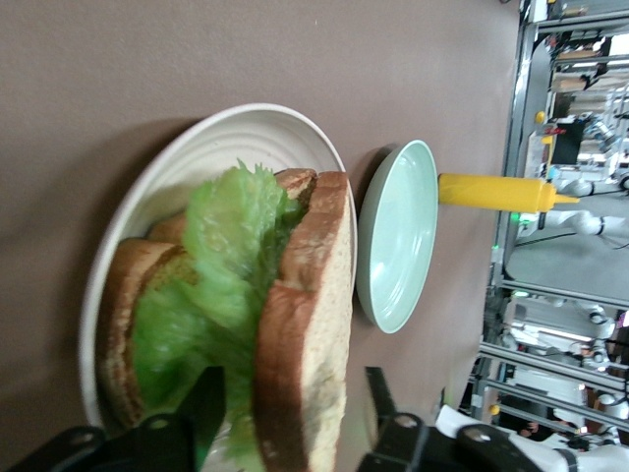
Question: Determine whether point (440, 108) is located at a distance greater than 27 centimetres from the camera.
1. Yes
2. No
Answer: 1.

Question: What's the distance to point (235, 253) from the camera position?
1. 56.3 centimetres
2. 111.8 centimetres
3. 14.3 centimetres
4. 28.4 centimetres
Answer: 3.

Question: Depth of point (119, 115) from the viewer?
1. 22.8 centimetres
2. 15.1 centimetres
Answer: 2.

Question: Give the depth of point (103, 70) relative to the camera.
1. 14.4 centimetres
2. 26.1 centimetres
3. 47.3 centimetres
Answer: 1.

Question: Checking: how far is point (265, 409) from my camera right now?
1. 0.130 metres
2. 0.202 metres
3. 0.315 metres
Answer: 1.

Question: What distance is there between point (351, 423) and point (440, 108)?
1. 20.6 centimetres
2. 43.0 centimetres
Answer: 2.

